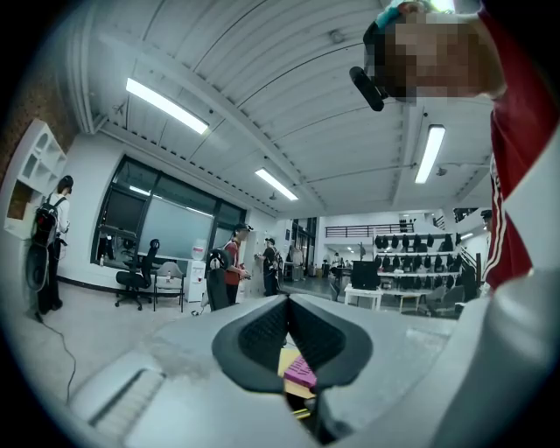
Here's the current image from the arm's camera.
Q: Say the depth of the spot at pixel (198, 185). Answer in cm. Roughly is fine.
A: about 283 cm
Q: If I'm looking through this camera, how far away is the spot at pixel (178, 284) in cm? Roughly is fine.
A: about 180 cm
Q: Say which is more distant from the camera: the spot at pixel (175, 198) or the spot at pixel (313, 261).
A: the spot at pixel (313, 261)
Q: Let me know the depth of the spot at pixel (319, 235). Answer in cm. Roughly is fine.
A: about 483 cm
Q: quick q: the spot at pixel (395, 243) farther from cam than the spot at pixel (202, 171)? True or false?
A: false
